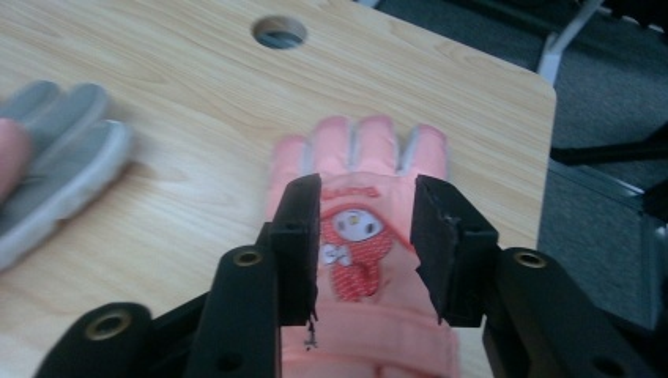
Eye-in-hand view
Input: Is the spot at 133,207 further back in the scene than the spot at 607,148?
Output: No.
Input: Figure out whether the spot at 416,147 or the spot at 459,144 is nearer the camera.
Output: spot at 416,147
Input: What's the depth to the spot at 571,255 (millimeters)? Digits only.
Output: 920
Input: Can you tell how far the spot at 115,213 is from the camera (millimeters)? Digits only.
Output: 203
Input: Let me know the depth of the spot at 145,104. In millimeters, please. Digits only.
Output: 246
